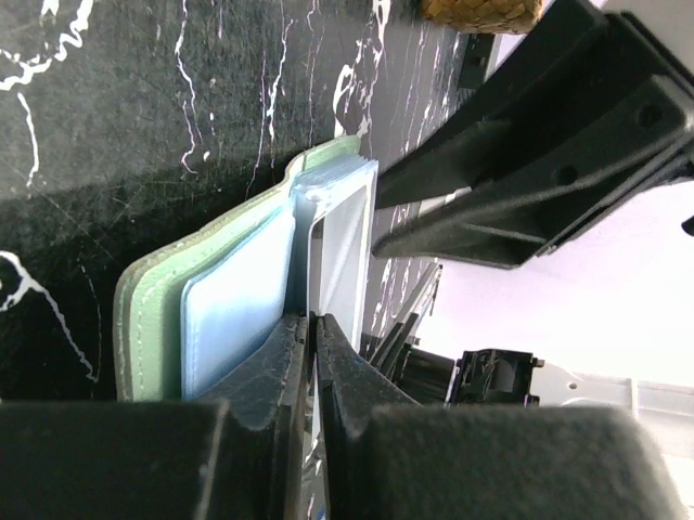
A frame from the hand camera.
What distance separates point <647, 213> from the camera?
65.9 centimeters
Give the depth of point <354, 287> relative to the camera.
17.8 centimeters
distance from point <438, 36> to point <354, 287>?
24.4 centimeters
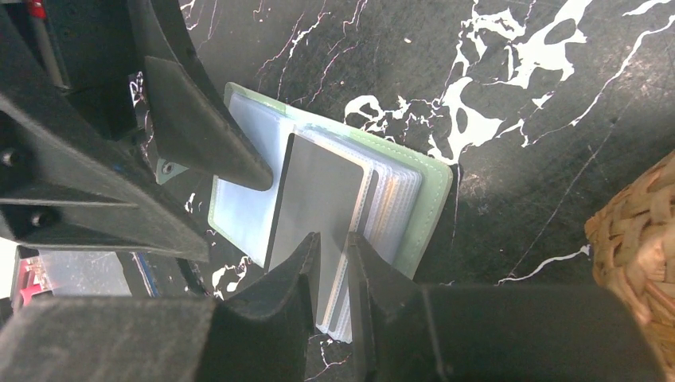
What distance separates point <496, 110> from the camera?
13.2 centimeters
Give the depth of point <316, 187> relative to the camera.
16.5 centimeters
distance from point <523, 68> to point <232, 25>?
17.7 centimeters
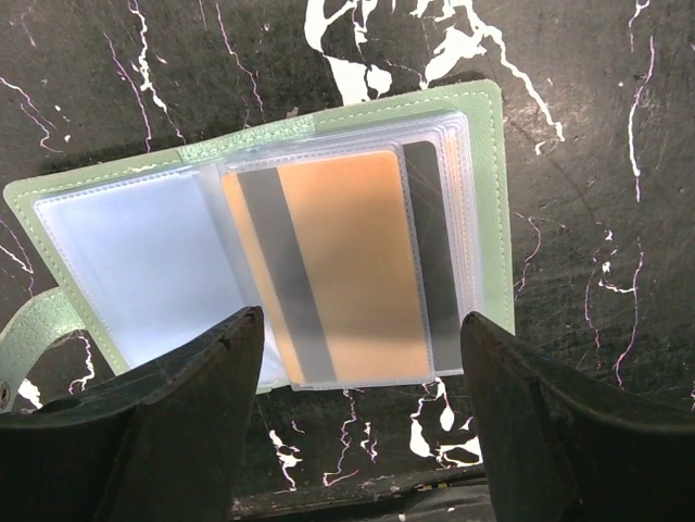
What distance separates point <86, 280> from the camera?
16.3 centimeters
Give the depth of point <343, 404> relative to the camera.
20.9 centimeters
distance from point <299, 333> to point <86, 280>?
7.5 centimeters
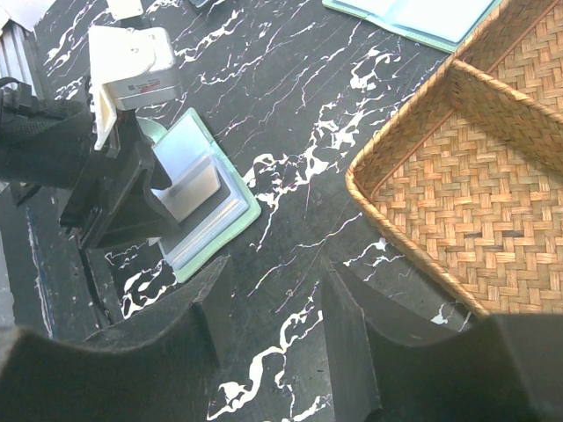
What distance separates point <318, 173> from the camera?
32.3 centimeters
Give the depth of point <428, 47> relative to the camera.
31.1 centimeters
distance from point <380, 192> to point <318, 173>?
5.8 centimeters
